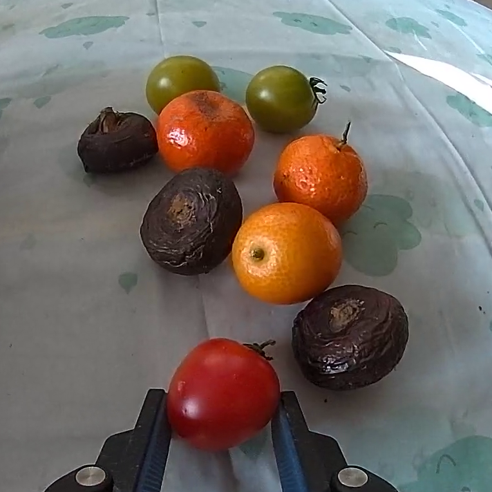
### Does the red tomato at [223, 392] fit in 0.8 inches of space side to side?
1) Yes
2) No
2) No

